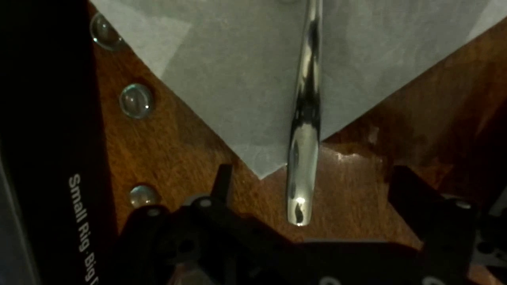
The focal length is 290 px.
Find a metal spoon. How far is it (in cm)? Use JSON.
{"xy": [303, 170], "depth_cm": 14.9}
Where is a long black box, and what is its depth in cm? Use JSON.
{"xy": [47, 138], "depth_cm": 12.6}
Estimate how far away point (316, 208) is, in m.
0.18
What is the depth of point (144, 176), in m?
0.18
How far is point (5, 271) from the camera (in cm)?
12.5
